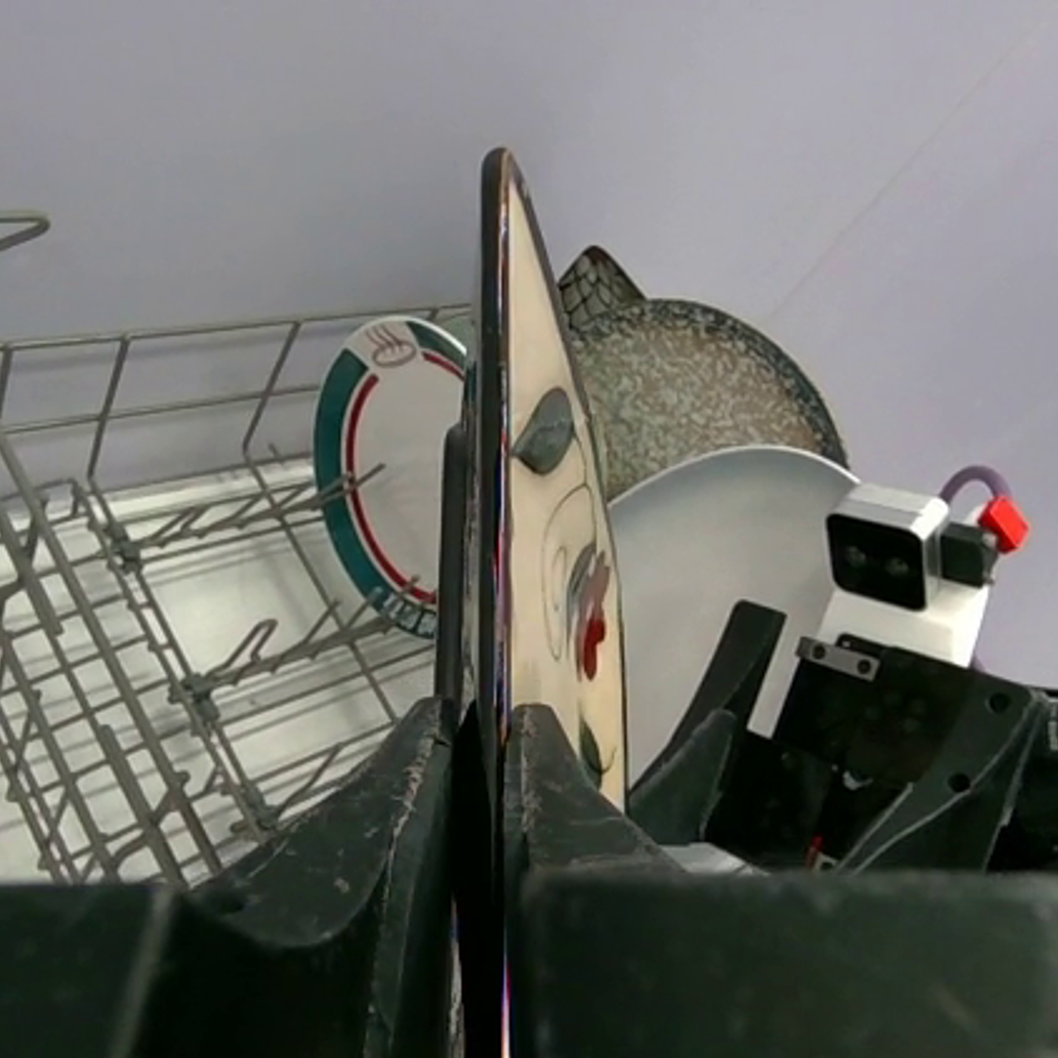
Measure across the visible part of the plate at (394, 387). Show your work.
Real size: about 19.1 cm
Edges: (366, 598), (399, 316)
Apparent size = sqrt((399 - 366)^2 + (598 - 316)^2) = 284 px
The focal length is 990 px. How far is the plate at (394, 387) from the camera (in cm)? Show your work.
Depth = focal length * real size / apparent size = 990 * 19.1 / 284 = 66.6 cm
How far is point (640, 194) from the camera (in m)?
0.70
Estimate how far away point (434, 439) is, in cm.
60.4
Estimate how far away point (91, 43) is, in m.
0.40
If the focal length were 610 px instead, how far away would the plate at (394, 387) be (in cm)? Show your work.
Depth = focal length * real size / apparent size = 610 * 19.1 / 284 = 41.0 cm
